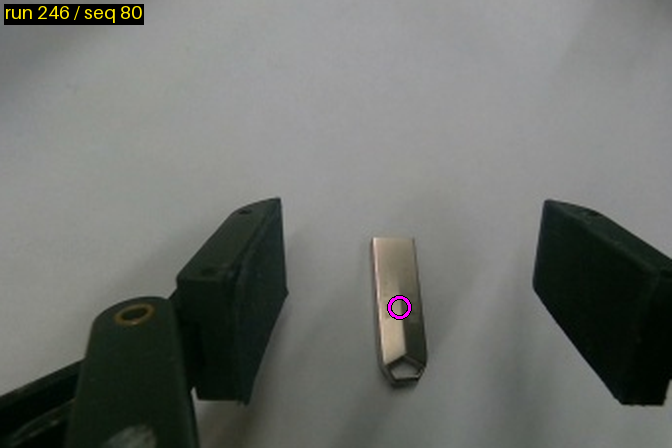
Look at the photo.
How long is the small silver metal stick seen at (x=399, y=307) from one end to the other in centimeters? 4.0 cm.
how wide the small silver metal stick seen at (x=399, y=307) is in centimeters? 1.2 cm.
